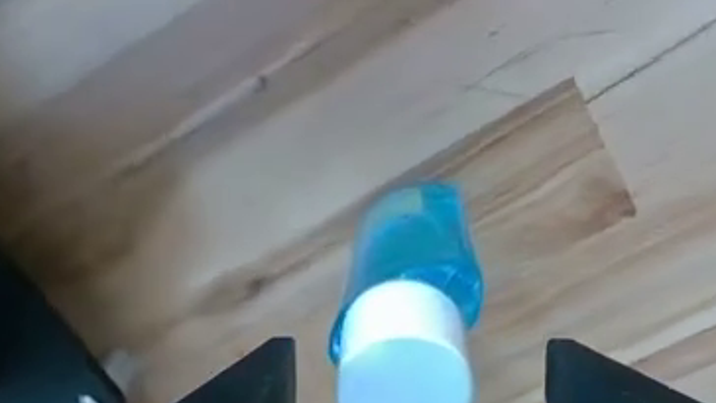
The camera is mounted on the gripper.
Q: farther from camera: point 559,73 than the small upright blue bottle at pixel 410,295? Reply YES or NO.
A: YES.
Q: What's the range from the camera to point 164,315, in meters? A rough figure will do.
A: Roughly 0.20 meters.
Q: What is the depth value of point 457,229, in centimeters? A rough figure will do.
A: Roughly 14 centimeters.
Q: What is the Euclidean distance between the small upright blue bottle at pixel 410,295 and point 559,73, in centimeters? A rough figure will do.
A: Roughly 9 centimeters.
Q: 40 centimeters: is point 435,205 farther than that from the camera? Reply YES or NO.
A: NO.
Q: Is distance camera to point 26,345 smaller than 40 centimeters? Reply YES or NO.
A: YES.
